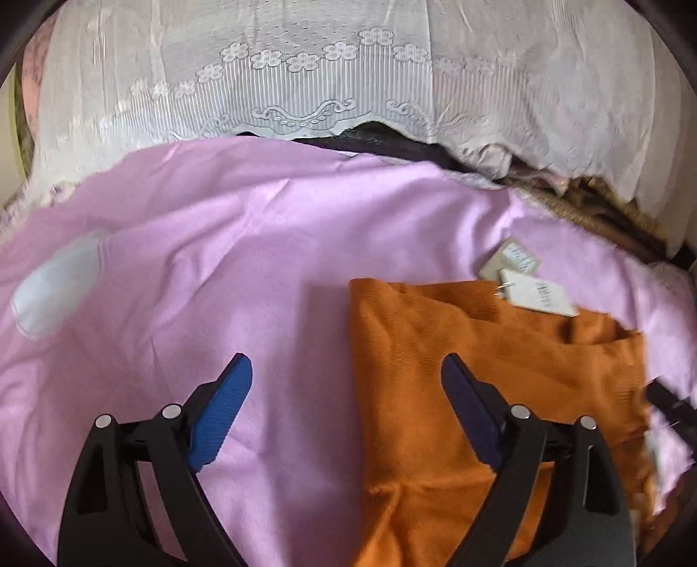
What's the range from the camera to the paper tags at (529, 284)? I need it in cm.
I'd say 21.4 centimeters.

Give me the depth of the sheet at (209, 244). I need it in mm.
Looks like 183 millimeters.

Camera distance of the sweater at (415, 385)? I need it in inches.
Roughly 5.1 inches from the viewpoint.

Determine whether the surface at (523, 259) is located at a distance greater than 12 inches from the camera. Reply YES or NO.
NO

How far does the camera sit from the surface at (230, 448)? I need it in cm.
About 10.4 centimeters.

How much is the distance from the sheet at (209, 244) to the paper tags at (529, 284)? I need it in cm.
roughly 28.3 centimeters

